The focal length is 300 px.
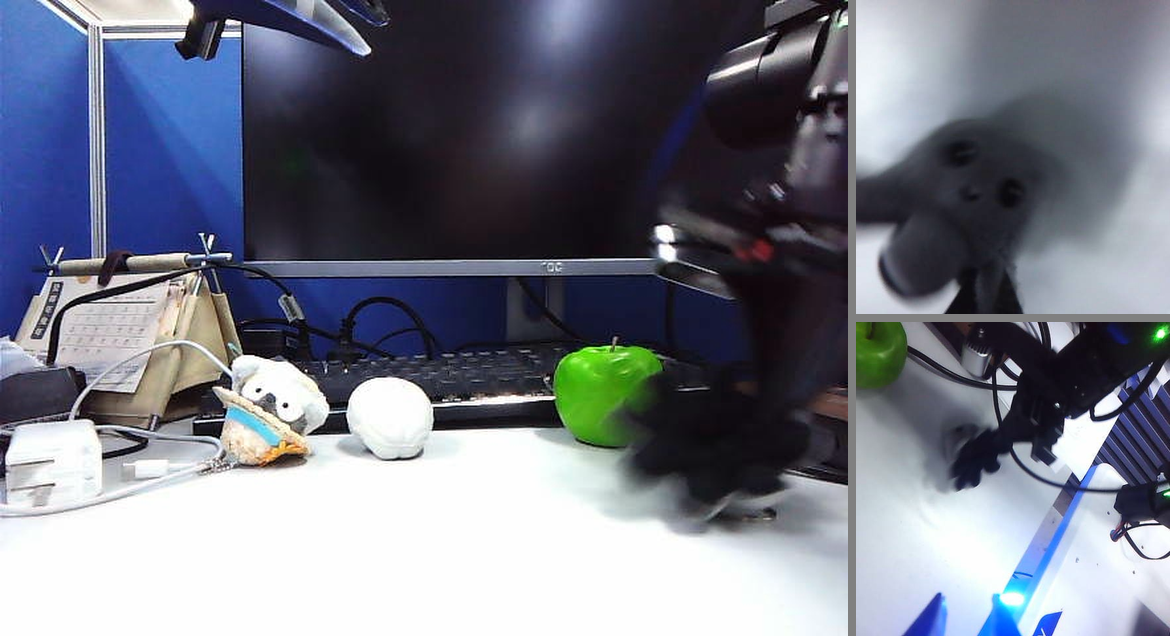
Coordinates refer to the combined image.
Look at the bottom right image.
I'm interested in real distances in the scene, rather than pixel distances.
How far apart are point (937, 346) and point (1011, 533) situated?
26.6 centimetres

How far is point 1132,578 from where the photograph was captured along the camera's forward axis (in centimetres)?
50.5

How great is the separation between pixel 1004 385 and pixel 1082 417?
0.163 metres

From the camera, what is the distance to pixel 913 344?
1.220 feet

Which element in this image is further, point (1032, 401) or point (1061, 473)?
point (1061, 473)

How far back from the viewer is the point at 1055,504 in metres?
0.451

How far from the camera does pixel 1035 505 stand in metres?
0.427

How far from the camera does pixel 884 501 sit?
315 mm

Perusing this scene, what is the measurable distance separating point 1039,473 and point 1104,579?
19.5cm

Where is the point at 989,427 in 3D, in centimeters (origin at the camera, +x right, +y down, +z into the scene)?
(-3.3, -7.2, 41.0)

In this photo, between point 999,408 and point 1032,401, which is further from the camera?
point 999,408

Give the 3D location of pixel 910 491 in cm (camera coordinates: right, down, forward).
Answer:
(-11.7, 1.4, 33.2)

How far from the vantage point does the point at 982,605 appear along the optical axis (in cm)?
35.3

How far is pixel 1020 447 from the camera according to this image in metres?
0.434

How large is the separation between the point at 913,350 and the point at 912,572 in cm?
26.2

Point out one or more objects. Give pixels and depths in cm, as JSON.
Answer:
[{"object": "octopus", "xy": [957, 438], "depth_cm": 37.8}]

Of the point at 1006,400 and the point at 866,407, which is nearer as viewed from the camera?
the point at 866,407

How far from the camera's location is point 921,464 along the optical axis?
0.346m
